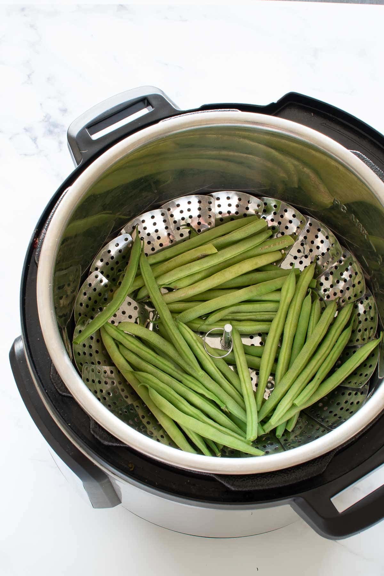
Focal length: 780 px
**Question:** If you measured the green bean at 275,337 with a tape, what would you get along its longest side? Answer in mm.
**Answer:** 110

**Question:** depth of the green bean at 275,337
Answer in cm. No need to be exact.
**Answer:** 61

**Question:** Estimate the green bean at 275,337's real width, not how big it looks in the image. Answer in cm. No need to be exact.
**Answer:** 1

